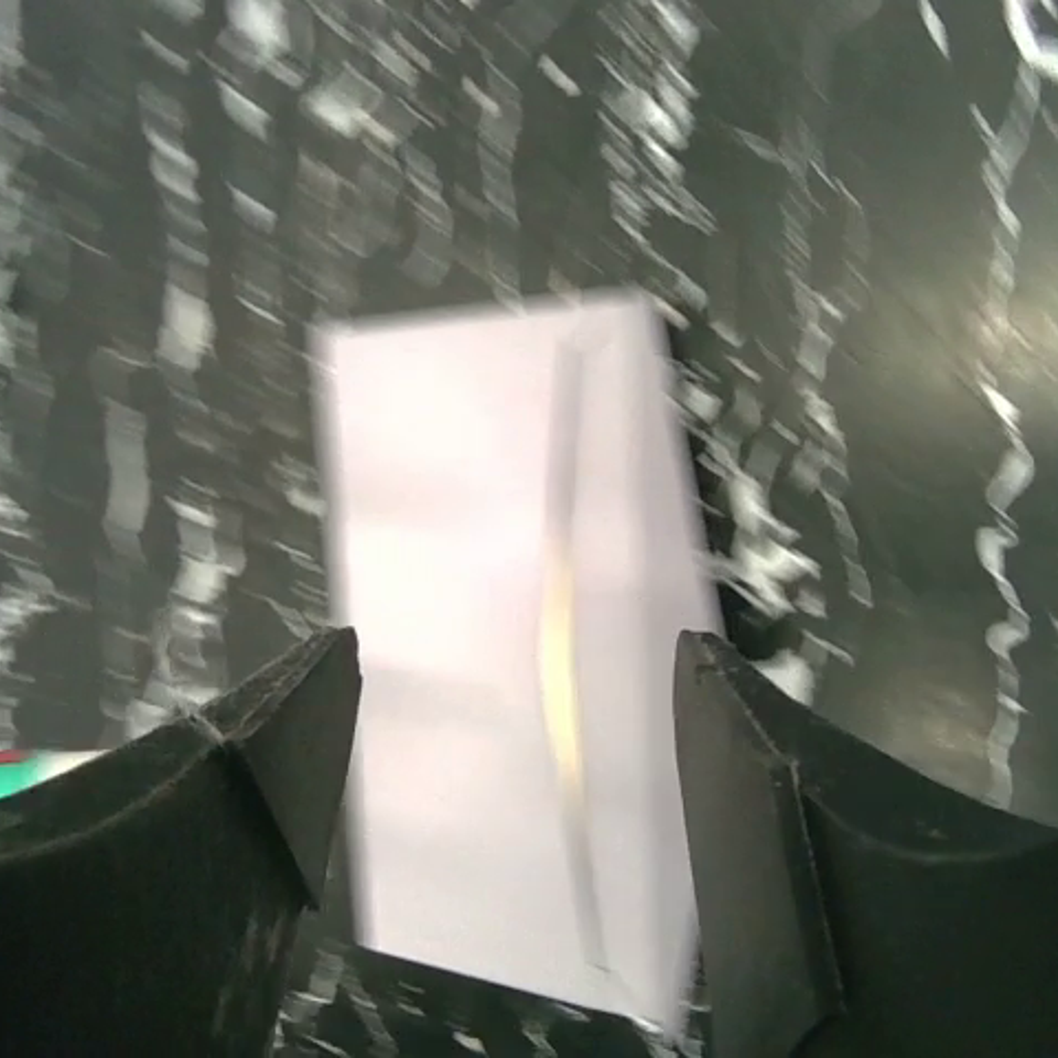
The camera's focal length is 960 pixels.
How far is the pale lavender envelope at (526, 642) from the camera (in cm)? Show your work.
Actual size ≈ 22.2 cm
Edges: (503, 309), (551, 995)
Apparent size = √((551 - 503)² + (995 - 309)²) = 688 px
Distance from the camera = focal length × actual size / apparent size = 960 × 22.2 / 688 = 31.0 cm
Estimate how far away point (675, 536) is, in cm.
27.7
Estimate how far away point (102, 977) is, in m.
0.065
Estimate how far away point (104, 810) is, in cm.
7.8
